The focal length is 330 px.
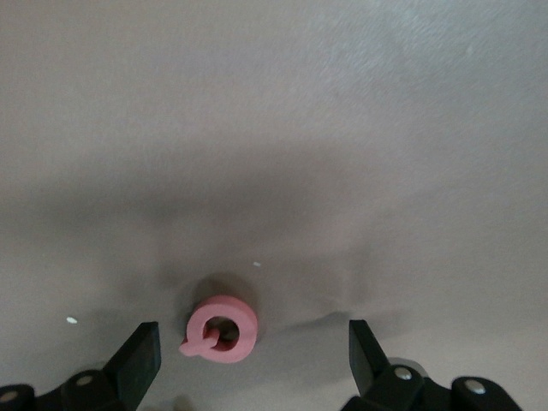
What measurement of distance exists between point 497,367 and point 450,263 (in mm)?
61

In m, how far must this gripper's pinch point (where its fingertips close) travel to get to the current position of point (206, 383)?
0.041

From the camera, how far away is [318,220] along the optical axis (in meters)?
0.144

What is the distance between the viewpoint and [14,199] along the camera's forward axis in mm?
150

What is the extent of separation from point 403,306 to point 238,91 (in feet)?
0.395

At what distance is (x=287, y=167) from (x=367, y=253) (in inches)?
2.05

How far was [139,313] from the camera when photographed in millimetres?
162

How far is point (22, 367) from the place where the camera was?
6.90 inches

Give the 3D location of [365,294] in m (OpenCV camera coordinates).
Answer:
(0.041, 0.041, 0.152)

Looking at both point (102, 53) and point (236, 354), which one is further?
point (236, 354)

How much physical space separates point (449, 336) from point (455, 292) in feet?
0.076

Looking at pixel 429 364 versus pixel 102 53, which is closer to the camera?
pixel 102 53

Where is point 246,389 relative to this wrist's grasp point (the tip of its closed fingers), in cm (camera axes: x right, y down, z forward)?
(-0.5, 3.5, 0.6)

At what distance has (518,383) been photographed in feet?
0.523

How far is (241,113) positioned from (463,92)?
3.46 inches

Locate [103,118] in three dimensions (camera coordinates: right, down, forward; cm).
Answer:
(-7.3, -3.7, 13.9)

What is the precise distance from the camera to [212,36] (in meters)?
0.128

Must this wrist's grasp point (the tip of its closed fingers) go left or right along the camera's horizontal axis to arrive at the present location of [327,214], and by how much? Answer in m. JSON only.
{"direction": "right", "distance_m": 0.033}

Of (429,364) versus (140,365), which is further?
(429,364)

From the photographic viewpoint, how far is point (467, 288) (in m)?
0.149

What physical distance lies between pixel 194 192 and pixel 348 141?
6.8cm

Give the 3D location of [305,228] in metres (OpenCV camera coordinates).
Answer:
(0.013, 0.009, 0.146)

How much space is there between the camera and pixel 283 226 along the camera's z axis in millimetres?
146

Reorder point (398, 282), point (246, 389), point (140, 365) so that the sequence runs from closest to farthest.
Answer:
point (140, 365)
point (398, 282)
point (246, 389)

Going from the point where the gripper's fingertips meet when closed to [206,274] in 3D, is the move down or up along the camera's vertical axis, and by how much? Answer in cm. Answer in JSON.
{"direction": "up", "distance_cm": 2.8}

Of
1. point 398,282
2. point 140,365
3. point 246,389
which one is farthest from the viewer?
point 246,389

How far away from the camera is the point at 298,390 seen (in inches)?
6.63
